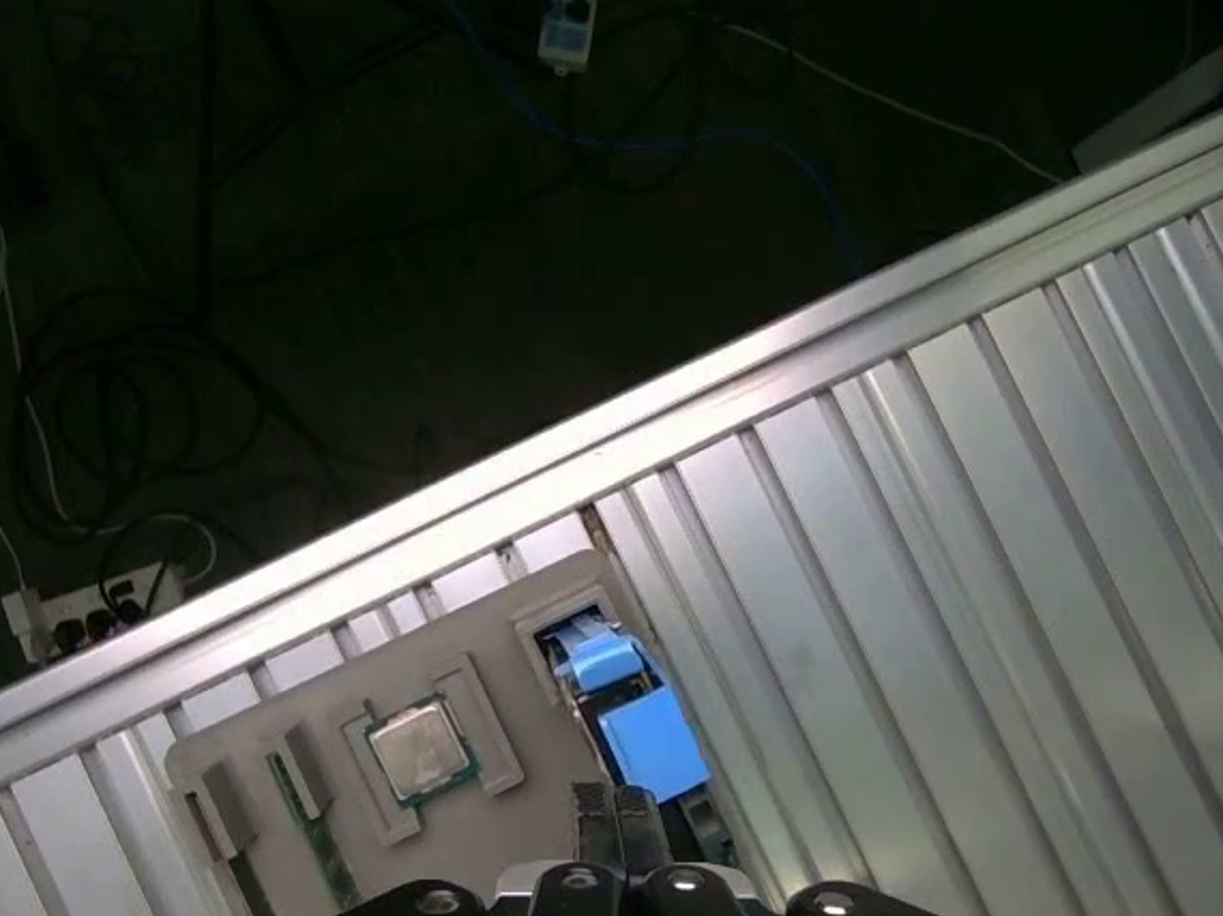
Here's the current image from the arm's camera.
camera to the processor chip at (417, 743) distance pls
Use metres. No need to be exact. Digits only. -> 0.35
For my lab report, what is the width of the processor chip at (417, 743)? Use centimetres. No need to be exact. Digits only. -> 3
